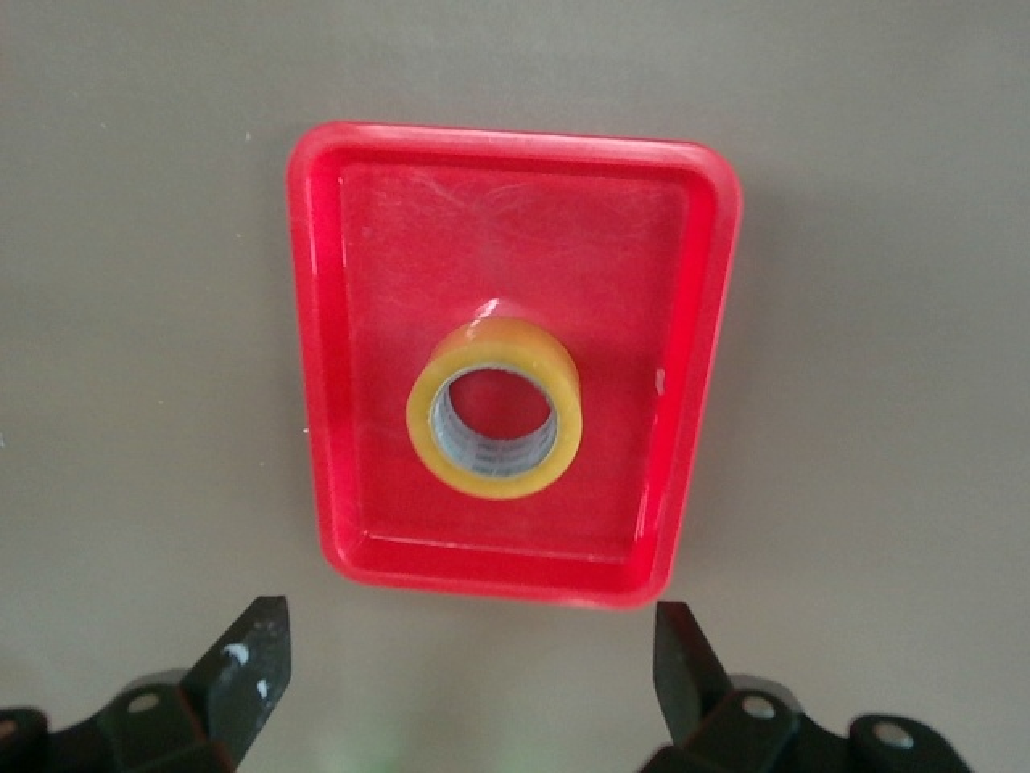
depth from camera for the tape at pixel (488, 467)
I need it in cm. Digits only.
42
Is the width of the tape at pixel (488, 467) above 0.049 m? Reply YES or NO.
YES
